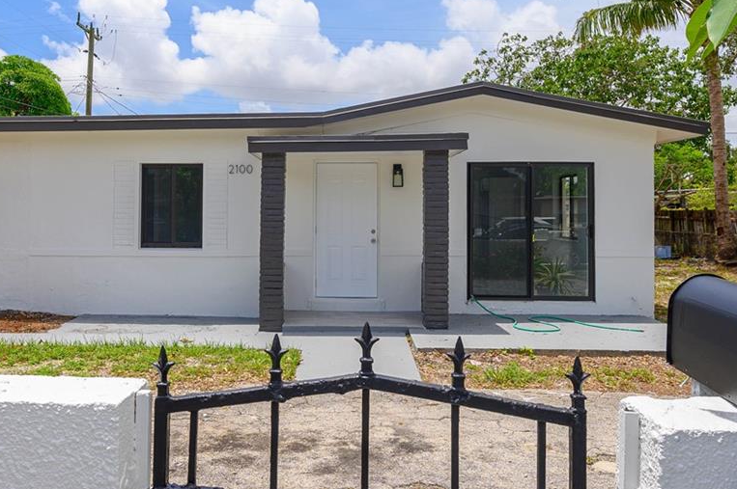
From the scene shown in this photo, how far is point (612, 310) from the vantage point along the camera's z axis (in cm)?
1114

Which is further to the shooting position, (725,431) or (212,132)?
(212,132)

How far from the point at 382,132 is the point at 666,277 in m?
10.1

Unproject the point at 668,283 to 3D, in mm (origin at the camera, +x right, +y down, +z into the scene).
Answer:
(6446, 725, 16294)

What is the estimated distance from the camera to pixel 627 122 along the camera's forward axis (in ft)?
34.5

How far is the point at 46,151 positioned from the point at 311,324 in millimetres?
4982

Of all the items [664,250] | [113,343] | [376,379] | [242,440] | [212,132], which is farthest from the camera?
[664,250]

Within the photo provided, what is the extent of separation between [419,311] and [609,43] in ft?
60.6

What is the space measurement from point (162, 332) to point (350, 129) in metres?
4.19

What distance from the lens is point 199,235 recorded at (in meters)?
10.6

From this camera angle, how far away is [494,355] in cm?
864

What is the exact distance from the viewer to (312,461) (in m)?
4.86

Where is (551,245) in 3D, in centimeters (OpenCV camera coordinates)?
(271, -5, 1105)

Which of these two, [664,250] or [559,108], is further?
[664,250]

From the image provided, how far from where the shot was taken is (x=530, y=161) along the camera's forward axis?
1080 centimetres

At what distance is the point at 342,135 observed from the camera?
10.8m

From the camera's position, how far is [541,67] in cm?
2760

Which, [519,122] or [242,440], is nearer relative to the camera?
[242,440]

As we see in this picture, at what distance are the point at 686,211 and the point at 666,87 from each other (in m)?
4.92

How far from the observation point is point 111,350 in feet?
26.3

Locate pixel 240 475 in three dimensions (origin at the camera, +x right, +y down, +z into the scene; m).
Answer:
(-0.83, 1.43, 4.49)

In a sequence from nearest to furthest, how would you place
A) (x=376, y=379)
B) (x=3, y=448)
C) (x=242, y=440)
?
1. (x=3, y=448)
2. (x=376, y=379)
3. (x=242, y=440)

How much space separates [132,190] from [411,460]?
23.6 feet
